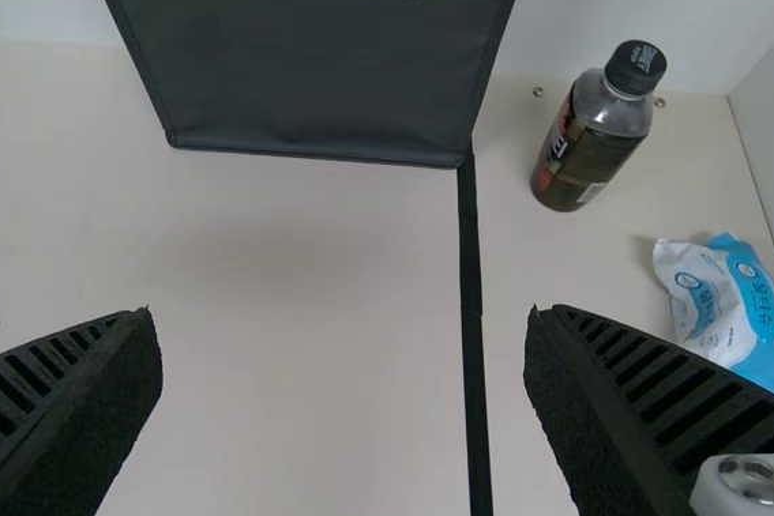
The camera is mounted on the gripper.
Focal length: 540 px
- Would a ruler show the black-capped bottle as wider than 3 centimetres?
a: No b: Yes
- b
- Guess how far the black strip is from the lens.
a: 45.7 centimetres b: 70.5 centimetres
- a
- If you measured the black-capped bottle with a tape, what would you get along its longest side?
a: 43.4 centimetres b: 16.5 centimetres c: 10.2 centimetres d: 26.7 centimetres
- b
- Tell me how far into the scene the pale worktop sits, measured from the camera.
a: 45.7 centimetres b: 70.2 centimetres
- a
